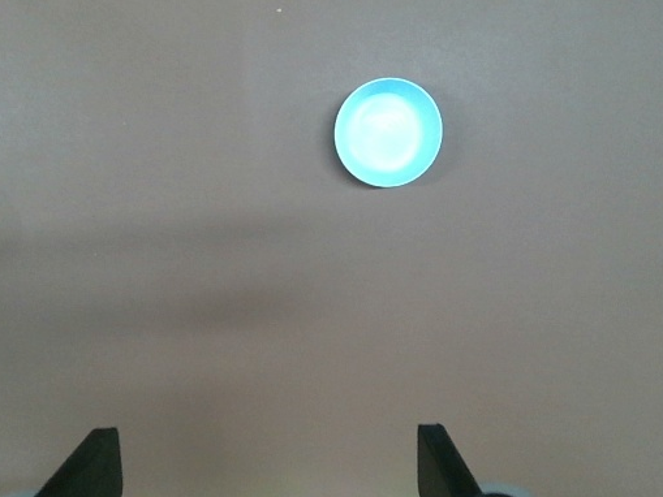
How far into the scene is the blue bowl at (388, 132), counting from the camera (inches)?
about 23.9 in
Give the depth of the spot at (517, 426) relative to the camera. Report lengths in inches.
about 27.5 in
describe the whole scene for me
The camera looks down at a mostly bare greyish-brown surface with soft shadows and a dull sheen. A light blue round bowl sits in the upper part, right of center, with a bright, pale inside. Two dark gripper fingers poke in from the bottom edge, and nothing is between them.
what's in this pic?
A light blue round bowl on a plain greyish-brown surface, with two dark gripper fingers at the bottom edge.
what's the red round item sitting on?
It's light blue, not red, and it's sitting on a plain greyish-brown surface.
